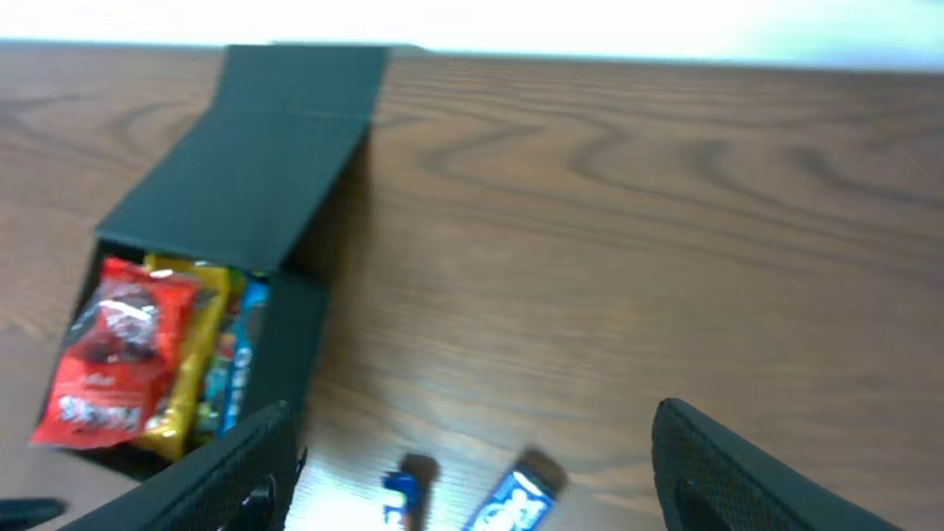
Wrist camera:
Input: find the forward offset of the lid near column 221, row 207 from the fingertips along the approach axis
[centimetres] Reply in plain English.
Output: The along-axis distance from the fingertips to the lid near column 221, row 207 works out to 32.7 centimetres.
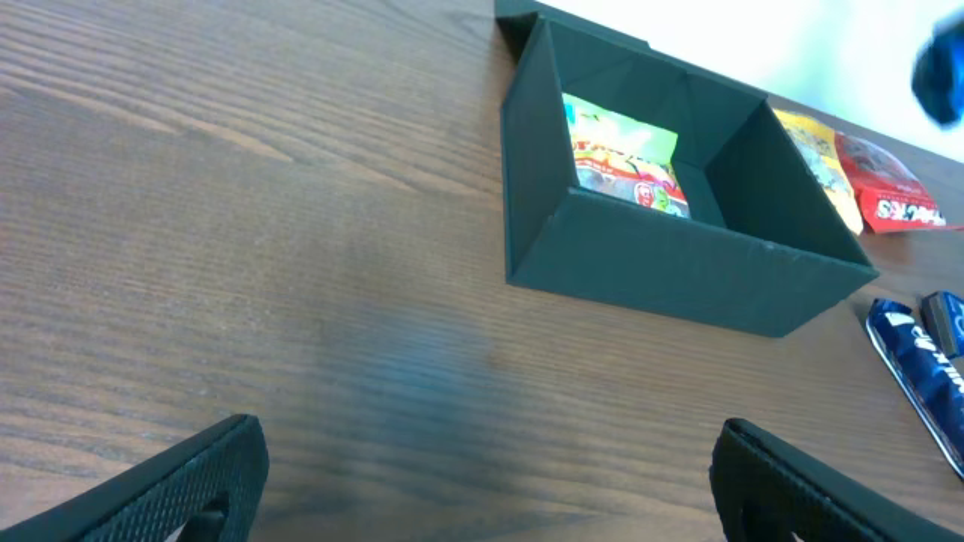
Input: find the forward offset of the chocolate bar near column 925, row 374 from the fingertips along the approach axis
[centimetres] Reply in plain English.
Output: The along-axis distance from the fingertips to the chocolate bar near column 925, row 374 works out to 20.4 centimetres.
